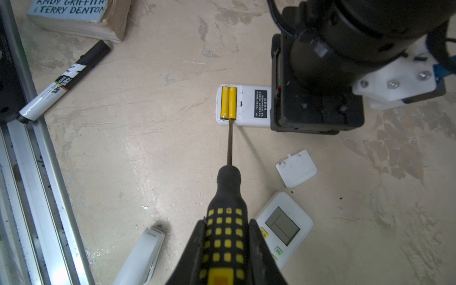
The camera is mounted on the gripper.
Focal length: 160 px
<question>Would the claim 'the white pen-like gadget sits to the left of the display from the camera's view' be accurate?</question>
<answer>Yes.</answer>
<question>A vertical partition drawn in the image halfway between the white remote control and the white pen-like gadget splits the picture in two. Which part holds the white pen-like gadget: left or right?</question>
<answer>Left.</answer>
